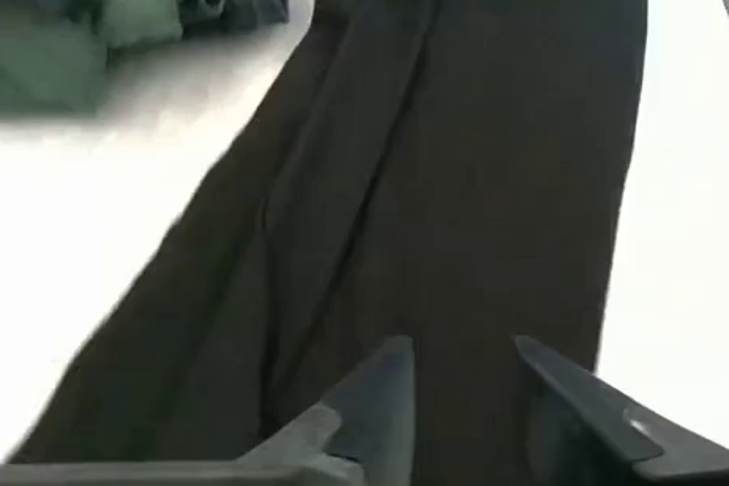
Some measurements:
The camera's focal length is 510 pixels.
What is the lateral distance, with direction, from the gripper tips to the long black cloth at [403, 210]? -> 1.6 cm to the left.
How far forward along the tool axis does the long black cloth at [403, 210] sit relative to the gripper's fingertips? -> 17.3 cm.
